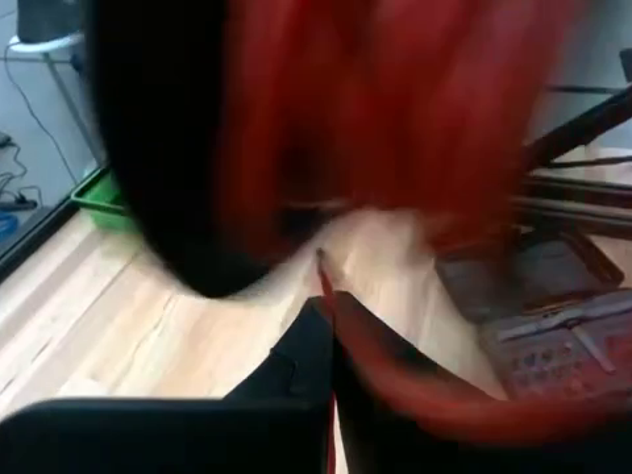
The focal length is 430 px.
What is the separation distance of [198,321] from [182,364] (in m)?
0.05

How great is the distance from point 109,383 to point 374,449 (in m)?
0.41

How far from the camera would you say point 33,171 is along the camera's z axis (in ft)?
7.02

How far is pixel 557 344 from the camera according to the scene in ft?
1.25

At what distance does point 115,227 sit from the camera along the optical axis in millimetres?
563

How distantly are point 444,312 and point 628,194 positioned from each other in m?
0.28

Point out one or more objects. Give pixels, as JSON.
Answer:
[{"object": "red strand", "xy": [321, 271]}]

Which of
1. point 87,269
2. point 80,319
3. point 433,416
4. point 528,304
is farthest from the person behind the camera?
point 87,269

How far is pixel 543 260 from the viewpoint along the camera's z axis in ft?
1.53

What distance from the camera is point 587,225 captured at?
1.613ft

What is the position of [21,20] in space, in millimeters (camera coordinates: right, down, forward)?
(-1123, -827, 1557)

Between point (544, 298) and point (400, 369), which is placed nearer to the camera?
point (400, 369)

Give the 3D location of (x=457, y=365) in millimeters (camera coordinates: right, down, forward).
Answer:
(129, 117, 395)

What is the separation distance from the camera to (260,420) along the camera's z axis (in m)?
0.03

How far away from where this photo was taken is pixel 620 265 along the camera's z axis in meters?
0.46

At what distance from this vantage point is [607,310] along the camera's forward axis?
40.3 centimetres

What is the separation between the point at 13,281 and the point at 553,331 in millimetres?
609

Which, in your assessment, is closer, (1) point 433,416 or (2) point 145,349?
(1) point 433,416
